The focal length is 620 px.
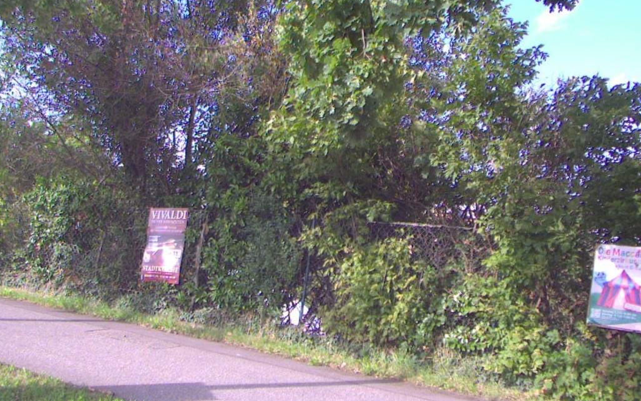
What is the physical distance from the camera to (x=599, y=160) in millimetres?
7245

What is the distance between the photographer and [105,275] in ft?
34.6

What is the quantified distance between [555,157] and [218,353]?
496 cm

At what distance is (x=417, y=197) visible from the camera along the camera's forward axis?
9.22 meters

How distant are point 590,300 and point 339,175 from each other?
11.1 feet

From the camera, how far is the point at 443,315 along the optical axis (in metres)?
7.48

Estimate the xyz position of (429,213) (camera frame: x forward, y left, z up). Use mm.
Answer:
(9429, -1625, -204)

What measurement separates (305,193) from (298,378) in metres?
3.06

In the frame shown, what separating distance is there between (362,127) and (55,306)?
7879mm

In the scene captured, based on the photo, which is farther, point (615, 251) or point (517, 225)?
point (517, 225)

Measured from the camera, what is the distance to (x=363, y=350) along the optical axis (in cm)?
777

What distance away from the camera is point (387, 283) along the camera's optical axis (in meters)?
7.73

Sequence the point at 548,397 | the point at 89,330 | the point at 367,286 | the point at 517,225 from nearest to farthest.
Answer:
the point at 548,397, the point at 517,225, the point at 367,286, the point at 89,330

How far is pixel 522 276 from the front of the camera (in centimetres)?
689

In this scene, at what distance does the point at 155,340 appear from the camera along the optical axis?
26.5 ft

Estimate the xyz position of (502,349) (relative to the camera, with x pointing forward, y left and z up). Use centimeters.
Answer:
(724, -214, -169)

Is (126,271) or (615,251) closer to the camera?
(615,251)

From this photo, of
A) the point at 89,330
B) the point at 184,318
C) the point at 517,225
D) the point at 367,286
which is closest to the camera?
the point at 517,225

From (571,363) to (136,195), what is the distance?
7.64 m

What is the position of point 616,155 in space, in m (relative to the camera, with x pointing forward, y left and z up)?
(6.80, -3.13, 0.44)

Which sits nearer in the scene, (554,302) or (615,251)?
(615,251)

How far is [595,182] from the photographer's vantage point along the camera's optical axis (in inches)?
282

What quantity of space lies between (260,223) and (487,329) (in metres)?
3.58
